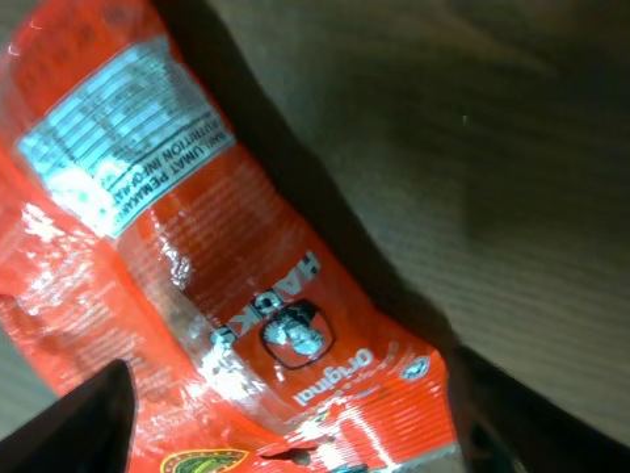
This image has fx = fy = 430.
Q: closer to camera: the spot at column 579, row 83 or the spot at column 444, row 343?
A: The spot at column 579, row 83
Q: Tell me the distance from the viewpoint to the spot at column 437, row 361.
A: 12 cm
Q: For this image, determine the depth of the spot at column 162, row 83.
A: 10 cm
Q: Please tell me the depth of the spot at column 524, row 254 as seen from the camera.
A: 13 cm
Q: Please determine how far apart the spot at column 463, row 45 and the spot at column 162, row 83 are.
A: 8 cm
